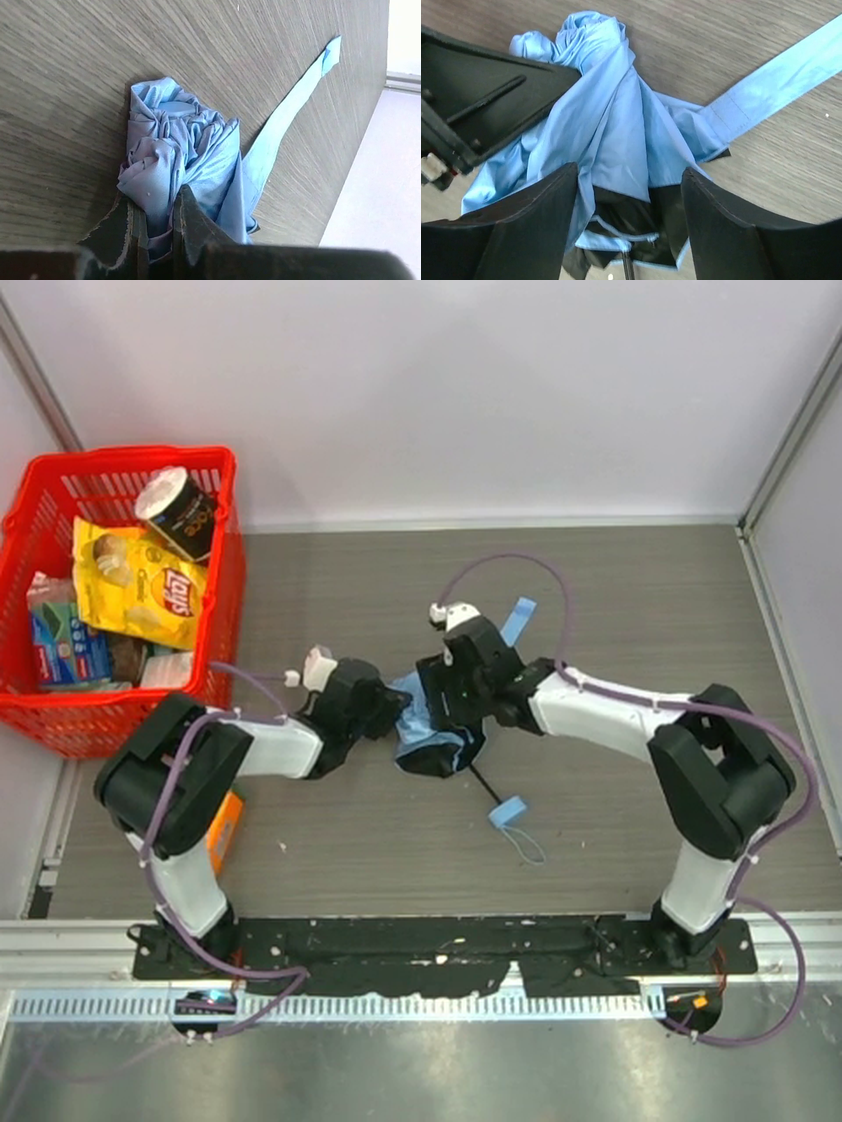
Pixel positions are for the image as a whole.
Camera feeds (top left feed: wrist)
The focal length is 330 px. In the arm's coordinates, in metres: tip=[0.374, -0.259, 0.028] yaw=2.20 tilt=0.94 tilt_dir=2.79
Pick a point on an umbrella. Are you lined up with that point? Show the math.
Umbrella: pixel (178, 153)
Spot straight below the gripper: (129, 181)
Gap right in the image ≈ -0.003 m
Gap up in the image ≈ 0.025 m
Image right, in the arm's axes = (cos(yaw), sin(yaw)) = (cos(2.20), sin(2.20)) = (-0.589, 0.808)
Image up, in the arm's axes = (-sin(yaw), cos(yaw)) = (-0.808, -0.589)
Move = gap right * image right + gap up * image up = -0.003 * (-0.589, 0.808) + 0.025 * (-0.808, -0.589) = (-0.018, -0.017) m
New position = tip + move = (0.374, -0.259) + (-0.018, -0.017) = (0.356, -0.276) m
Length of the move = sqrt((-0.018)^2 + (-0.017)^2) = 0.025 m
Lined up (within 0.02 m)? 0.025 >= 0.02, so no
